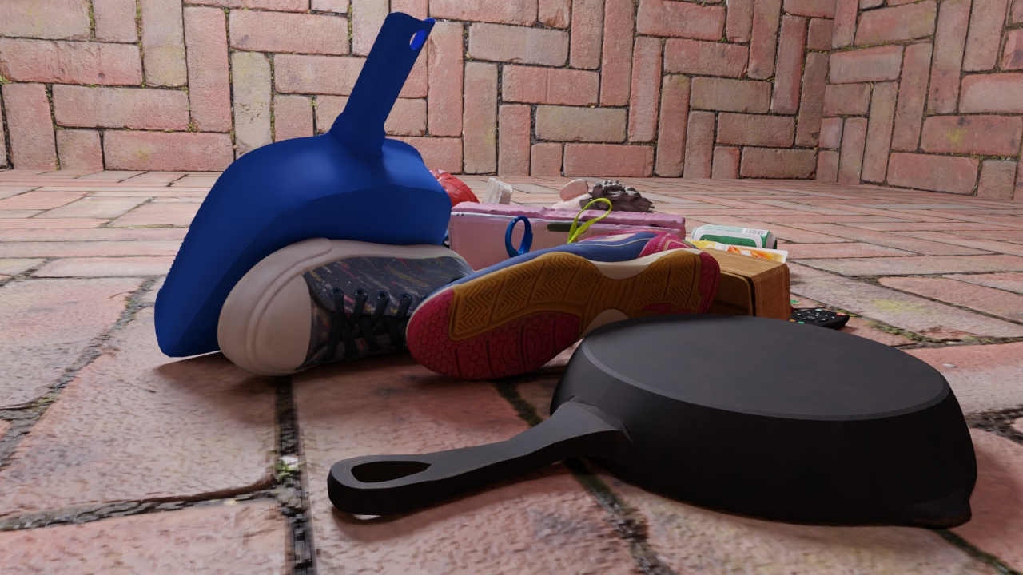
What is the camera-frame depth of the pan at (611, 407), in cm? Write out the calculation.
Edges: (329, 468), (975, 484)
Real size across the view ≈ 34.5 cm
Size in pixels = √((975 − 329)² + (484 − 468)²) = 646 px
Focal length ≈ 730 px
Depth = focal length × real size ÷ size in pixels = 730 × 34.5 ÷ 646 = 39.0 cm
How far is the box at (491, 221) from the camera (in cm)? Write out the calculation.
Edges: (449, 235), (685, 235)
Real size across the view ≈ 22.9 cm
Size in pixels = 685 − 449 = 236 px
Depth = focal length × real size ÷ size in pixels = 730 × 22.9 ÷ 236 = 70.8 cm
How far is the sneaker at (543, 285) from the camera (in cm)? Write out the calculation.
Edges: (410, 354), (707, 253)
Real size across the view ≈ 22.7 cm
Size in pixels = √((707 − 410)² + (354 − 253)²) = 314 px
Depth = focal length × real size ÷ size in pixels = 730 × 22.7 ÷ 314 = 52.8 cm
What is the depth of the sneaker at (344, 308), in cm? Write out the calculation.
Edges: (217, 324), (471, 268)
Real size across the view ≈ 18.5 cm
Size in pixels = √((471 − 217)² + (324 − 268)²) = 260 px
Depth = focal length × real size ÷ size in pixels = 730 × 18.5 ÷ 260 = 51.9 cm
